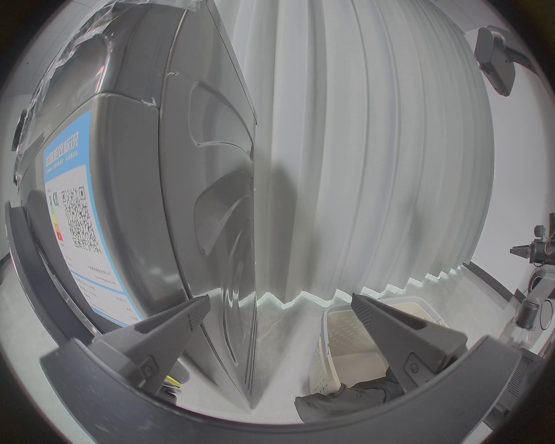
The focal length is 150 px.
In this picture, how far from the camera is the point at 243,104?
19.3 cm
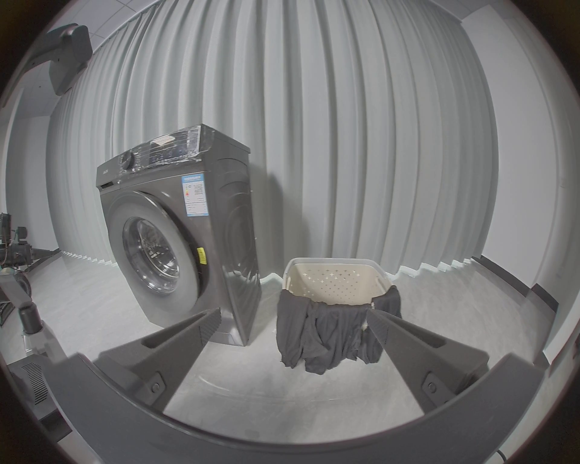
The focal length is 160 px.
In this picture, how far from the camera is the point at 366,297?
65.5 cm
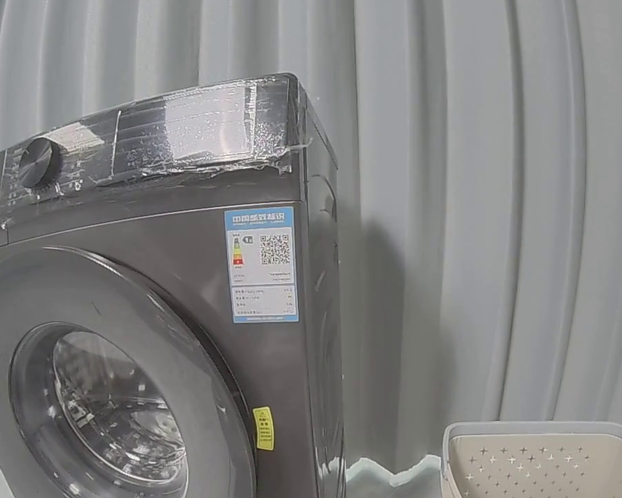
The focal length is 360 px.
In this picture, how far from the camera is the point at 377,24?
87.9 cm
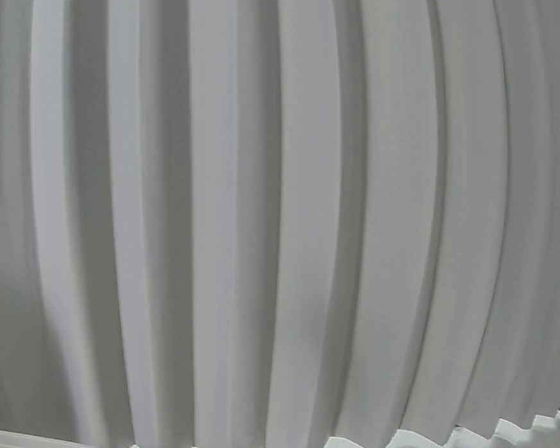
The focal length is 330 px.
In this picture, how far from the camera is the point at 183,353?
75.1 cm
